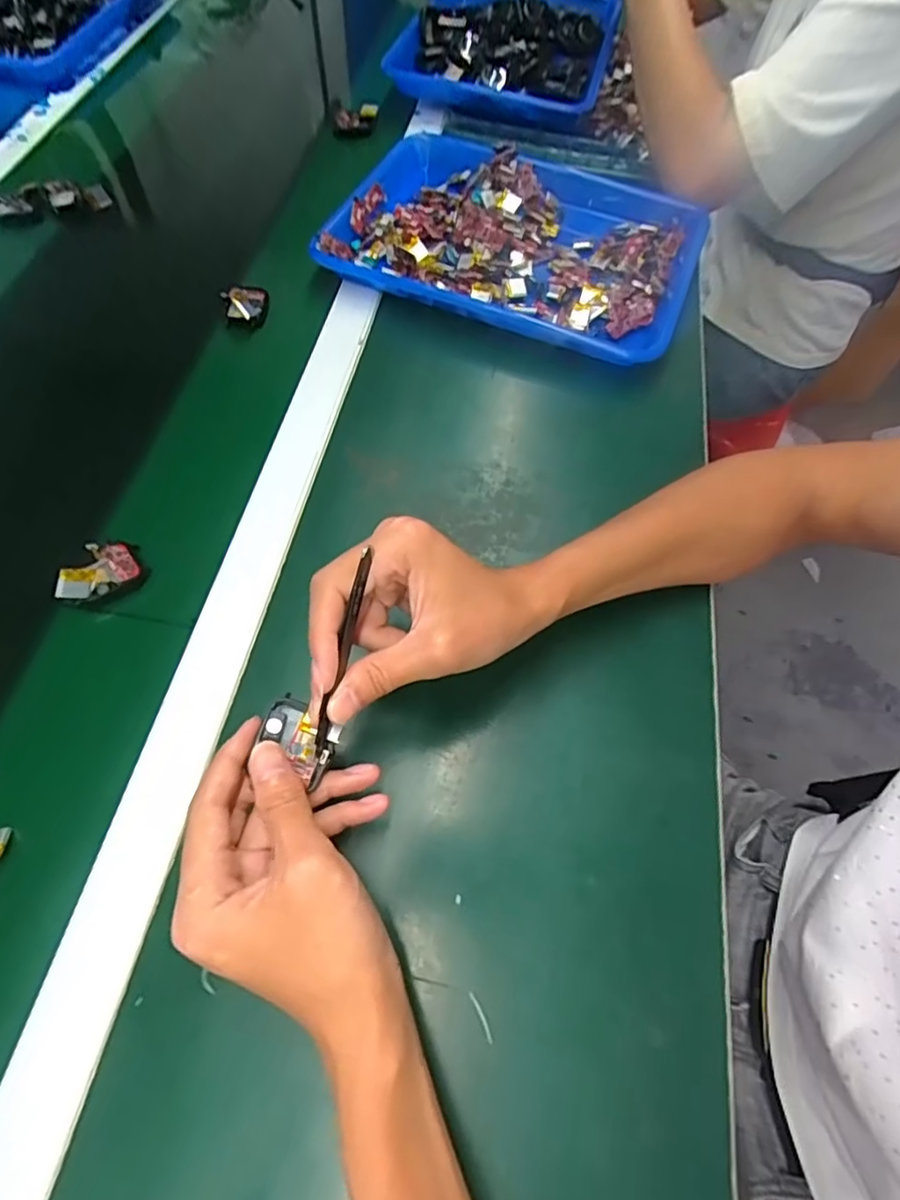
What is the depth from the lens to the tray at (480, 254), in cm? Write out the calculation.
Opposite edges: (348, 198), (685, 303)
Actual size across the line of sight ≈ 35.1 cm
Apparent size = √((685 − 348)² + (303 − 198)²) = 353 px
Focal length ≈ 580 px
Distance from the camera = focal length × actual size / apparent size = 580 × 35.1 / 353 = 57.7 cm
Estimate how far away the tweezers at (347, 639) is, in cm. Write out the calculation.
Opposite edges: (367, 546), (317, 757)
Actual size across the line of sight ≈ 10.3 cm
Apparent size = √((367 − 317)² + (757 − 546)²) = 217 px
Distance from the camera = focal length × actual size / apparent size = 580 × 10.3 / 217 = 27.5 cm
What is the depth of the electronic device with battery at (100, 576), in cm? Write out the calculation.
Opposite edges: (53, 592), (142, 561)
Actual size across the line of sight ≈ 6.3 cm
Apparent size = √((142 − 53)² + (592 − 561)²) = 94 px
Distance from the camera = focal length × actual size / apparent size = 580 × 6.3 / 94 = 38.9 cm
